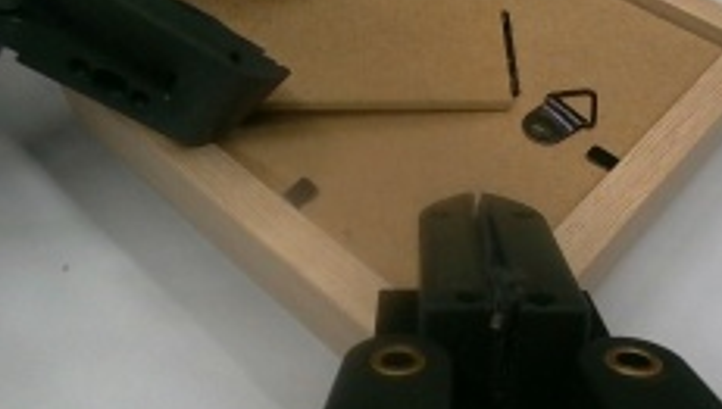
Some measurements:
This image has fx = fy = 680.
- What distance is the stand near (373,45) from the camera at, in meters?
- approximately 0.154 m
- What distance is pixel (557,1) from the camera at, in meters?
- approximately 0.166 m
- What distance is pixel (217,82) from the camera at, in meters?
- approximately 0.122 m
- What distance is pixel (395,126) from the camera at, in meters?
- approximately 0.142 m
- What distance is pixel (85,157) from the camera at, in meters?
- approximately 0.177 m
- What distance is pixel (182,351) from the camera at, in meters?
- approximately 0.142 m
